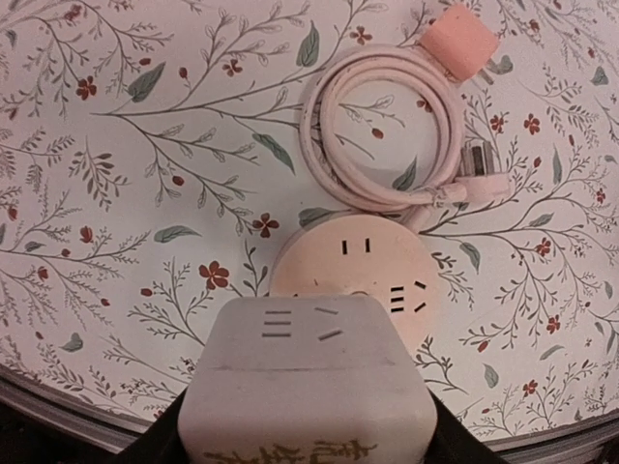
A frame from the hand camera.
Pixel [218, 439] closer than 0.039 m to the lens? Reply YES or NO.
NO.
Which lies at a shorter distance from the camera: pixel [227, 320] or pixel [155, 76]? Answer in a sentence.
Pixel [227, 320] is closer.
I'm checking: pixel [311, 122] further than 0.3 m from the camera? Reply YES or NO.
NO.
